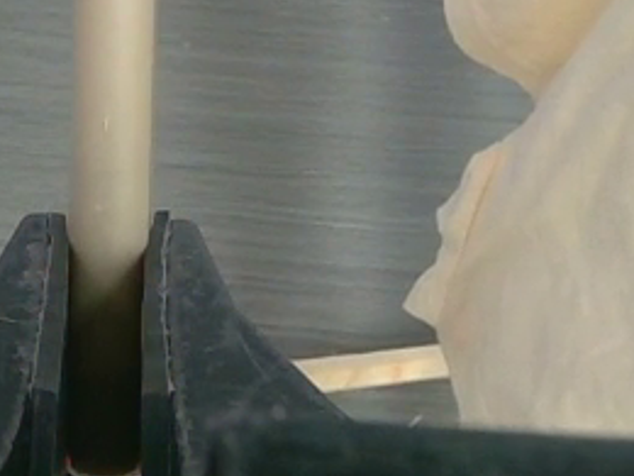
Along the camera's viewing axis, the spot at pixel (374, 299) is 638 mm out.
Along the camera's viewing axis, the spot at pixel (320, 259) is 636 mm out.
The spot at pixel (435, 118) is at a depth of 685 mm.
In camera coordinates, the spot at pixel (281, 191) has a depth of 640 mm.
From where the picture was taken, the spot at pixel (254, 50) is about 662 mm away.
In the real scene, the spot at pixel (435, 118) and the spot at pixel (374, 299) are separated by 127 mm, point to point.
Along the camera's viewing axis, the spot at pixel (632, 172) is 313 mm out.
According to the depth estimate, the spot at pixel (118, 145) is 118 mm from the camera.
